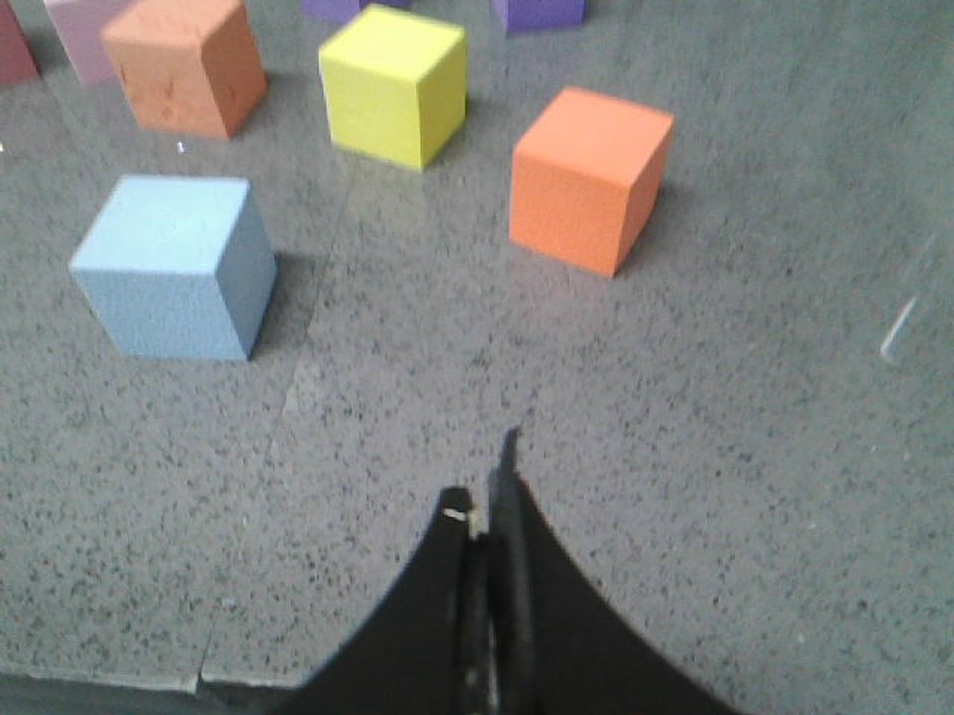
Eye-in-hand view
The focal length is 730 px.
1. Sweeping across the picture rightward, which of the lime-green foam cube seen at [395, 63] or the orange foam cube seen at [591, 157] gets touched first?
the lime-green foam cube
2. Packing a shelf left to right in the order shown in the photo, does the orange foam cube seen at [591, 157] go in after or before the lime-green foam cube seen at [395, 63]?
after
